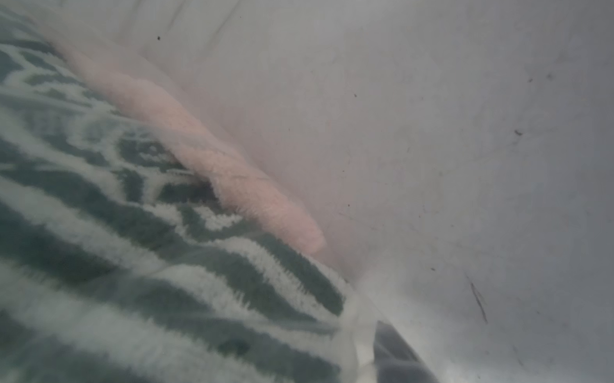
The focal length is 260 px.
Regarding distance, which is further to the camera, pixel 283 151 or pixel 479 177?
pixel 283 151

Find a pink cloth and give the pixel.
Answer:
[186,139]

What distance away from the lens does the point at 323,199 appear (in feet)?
0.399

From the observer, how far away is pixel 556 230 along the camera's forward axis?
0.086m

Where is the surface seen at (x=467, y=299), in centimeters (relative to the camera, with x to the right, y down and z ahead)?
(6.0, 3.7, 9.7)

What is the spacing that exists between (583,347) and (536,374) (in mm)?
16

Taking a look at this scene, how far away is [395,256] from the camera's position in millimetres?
108

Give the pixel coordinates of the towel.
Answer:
(106,261)

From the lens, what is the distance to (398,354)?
0.279 ft

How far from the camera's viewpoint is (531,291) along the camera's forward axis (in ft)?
0.292

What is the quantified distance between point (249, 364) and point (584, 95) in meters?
0.128

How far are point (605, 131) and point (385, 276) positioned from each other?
84 millimetres

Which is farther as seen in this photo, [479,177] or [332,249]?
[332,249]

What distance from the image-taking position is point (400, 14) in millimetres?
105

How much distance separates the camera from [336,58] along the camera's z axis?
0.117 meters

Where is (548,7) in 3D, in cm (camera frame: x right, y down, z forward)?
(8.0, -5.7, 8.5)

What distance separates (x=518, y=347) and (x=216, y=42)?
0.185 metres

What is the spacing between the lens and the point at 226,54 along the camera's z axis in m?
0.142
